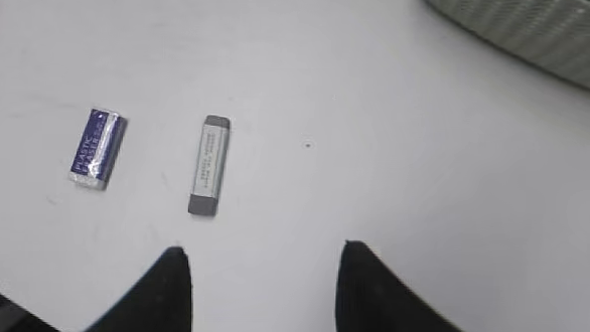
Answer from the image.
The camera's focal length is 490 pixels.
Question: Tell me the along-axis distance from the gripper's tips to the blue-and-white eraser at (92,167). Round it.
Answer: It's 18 cm.

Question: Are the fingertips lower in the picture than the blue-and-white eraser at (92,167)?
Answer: Yes.

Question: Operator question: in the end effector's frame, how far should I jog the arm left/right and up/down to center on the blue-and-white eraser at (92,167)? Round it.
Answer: It's 10 cm to the left and 4 cm down in the gripper's frame.

